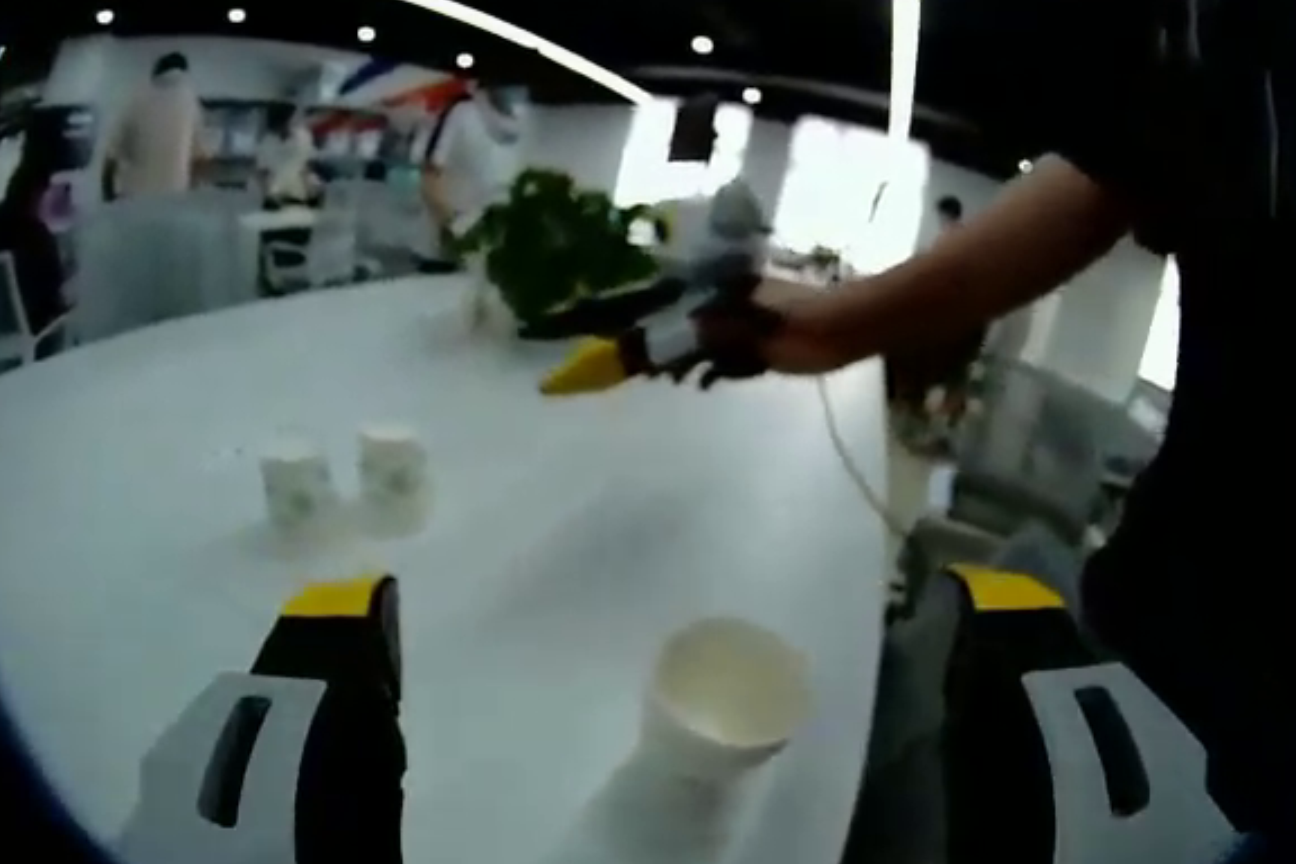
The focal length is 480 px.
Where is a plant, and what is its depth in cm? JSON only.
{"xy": [556, 248], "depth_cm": 66.7}
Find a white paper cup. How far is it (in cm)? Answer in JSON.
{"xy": [727, 700], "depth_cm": 16.4}
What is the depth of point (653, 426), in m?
0.624
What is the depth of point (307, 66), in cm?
302.6
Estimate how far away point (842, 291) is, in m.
0.297
